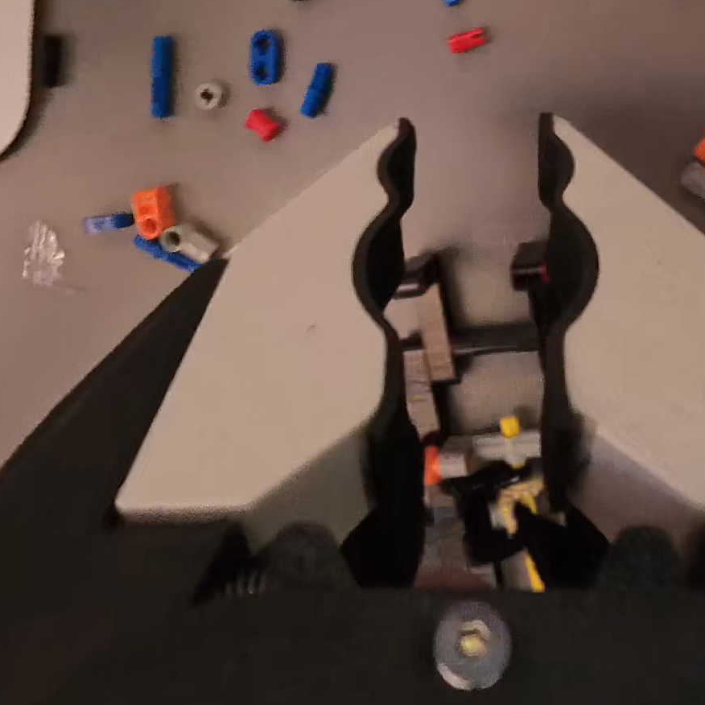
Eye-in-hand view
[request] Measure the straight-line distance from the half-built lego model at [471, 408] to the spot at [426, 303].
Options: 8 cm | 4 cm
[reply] 4 cm
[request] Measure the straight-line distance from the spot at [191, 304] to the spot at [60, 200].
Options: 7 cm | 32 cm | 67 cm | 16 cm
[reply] 16 cm
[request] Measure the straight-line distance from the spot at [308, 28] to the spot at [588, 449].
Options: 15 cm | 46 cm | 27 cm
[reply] 15 cm
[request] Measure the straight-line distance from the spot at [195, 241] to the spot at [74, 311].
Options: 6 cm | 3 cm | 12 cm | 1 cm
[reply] 6 cm
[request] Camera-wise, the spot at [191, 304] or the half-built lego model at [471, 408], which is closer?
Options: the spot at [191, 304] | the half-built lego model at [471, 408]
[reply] the spot at [191, 304]
